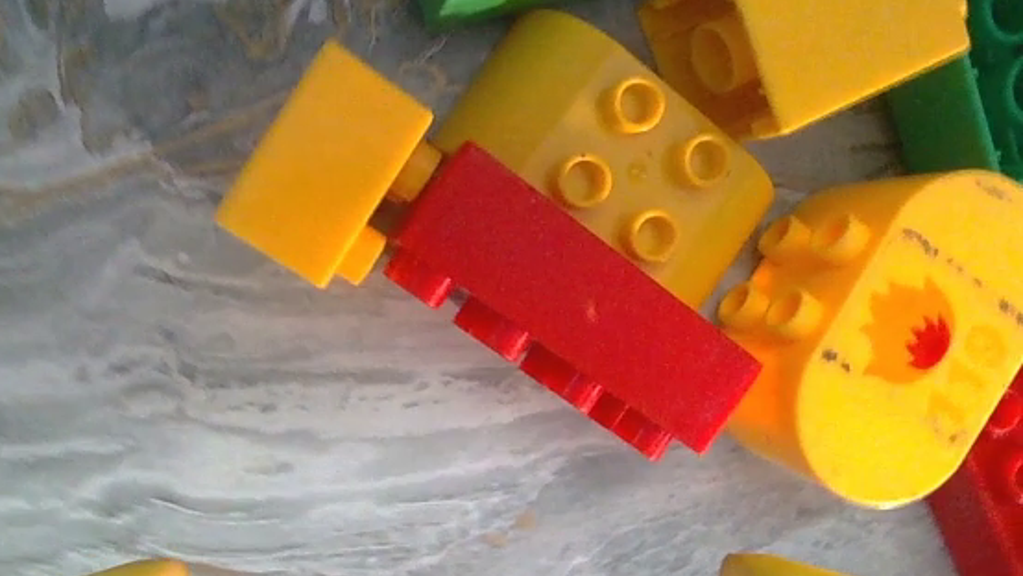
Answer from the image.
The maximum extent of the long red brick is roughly 6 centimeters.
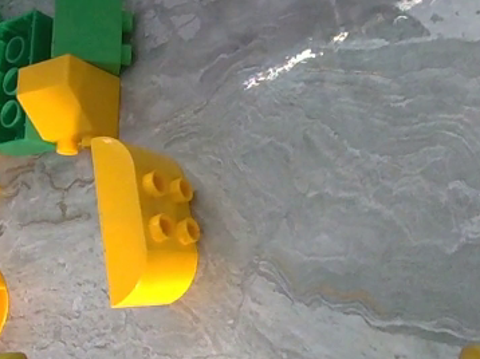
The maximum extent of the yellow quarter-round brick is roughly 6 centimeters.
